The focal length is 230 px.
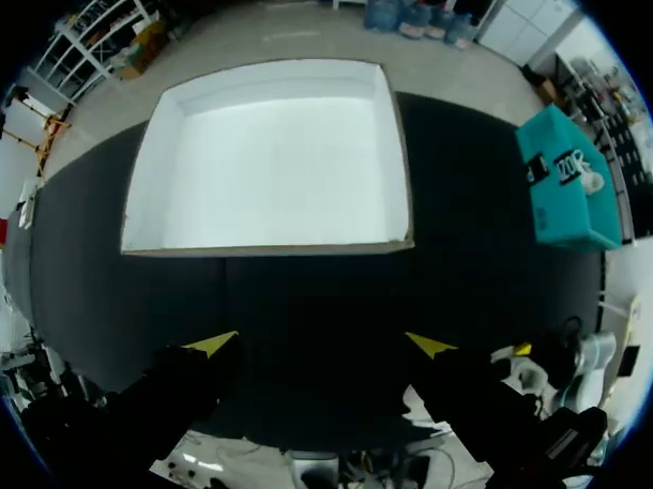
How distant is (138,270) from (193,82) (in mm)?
349

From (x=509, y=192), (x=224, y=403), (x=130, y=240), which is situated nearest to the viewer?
(x=130, y=240)

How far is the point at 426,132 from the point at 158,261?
533 millimetres

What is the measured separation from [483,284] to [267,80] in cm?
50.8

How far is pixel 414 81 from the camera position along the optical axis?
1.144ft

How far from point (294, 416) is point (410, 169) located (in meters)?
0.455

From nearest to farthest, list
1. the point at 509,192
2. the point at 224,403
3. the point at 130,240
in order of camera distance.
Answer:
the point at 130,240
the point at 224,403
the point at 509,192

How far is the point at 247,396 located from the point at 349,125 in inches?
19.18

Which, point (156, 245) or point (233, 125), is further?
point (233, 125)

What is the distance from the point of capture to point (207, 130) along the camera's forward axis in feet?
1.123

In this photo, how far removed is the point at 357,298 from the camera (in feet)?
1.042

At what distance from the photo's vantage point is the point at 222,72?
254 millimetres

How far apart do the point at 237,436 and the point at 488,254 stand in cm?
57.4

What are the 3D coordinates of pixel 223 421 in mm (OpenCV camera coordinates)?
(-189, 323, 288)

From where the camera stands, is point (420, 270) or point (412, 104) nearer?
point (420, 270)

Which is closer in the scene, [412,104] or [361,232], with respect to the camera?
[361,232]

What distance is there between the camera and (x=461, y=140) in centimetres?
35.4

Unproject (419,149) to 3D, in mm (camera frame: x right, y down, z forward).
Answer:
(161, -167, 347)

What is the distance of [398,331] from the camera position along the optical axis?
313 millimetres

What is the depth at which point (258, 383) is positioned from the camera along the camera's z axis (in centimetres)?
30.0

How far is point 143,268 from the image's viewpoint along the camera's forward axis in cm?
31.3

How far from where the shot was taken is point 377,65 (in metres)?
0.263

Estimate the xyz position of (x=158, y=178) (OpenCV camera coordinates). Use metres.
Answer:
(-0.282, -0.115, 0.294)
